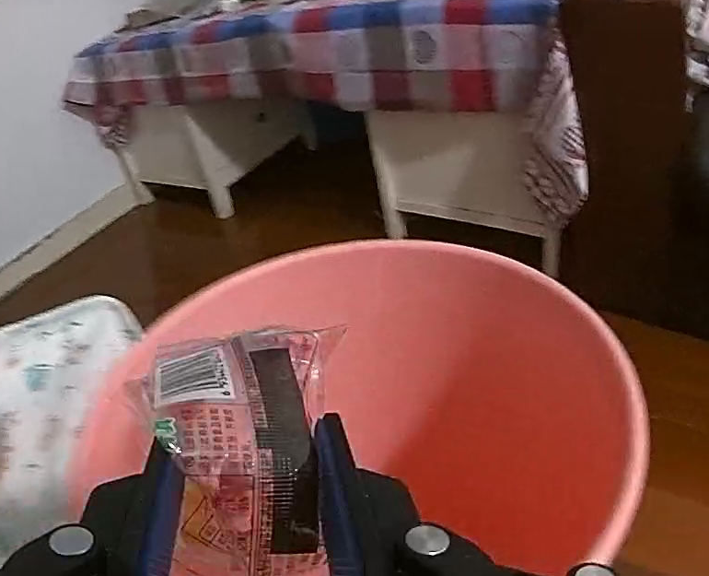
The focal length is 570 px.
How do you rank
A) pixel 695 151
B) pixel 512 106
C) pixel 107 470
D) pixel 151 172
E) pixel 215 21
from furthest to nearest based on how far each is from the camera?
pixel 151 172 → pixel 215 21 → pixel 512 106 → pixel 695 151 → pixel 107 470

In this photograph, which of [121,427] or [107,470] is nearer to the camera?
[107,470]

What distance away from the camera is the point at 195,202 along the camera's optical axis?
5.229 ft

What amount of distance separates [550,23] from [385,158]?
0.467 m

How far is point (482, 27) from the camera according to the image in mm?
795

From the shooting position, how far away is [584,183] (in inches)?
30.84

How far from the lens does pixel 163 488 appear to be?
93mm

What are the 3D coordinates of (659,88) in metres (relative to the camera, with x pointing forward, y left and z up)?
(0.656, -0.425, 0.262)

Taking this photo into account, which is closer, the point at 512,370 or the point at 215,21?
the point at 512,370

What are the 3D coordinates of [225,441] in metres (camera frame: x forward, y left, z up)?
(0.109, 0.025, -0.031)

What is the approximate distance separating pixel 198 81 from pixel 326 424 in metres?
1.230

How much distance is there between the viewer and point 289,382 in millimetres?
123

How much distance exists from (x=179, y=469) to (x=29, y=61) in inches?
61.58

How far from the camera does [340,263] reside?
292mm

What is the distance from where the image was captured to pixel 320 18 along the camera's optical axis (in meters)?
0.933

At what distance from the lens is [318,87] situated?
39.96 inches

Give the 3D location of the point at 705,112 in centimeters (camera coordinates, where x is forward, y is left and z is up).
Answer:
(69.7, -53.4, 25.0)

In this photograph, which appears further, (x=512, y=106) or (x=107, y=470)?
(x=512, y=106)

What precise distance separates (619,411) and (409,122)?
0.906m

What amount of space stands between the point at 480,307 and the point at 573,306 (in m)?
0.059

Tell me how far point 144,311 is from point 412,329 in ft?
3.379

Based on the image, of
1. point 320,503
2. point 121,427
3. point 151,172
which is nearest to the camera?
point 320,503

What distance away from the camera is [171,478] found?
0.098 metres
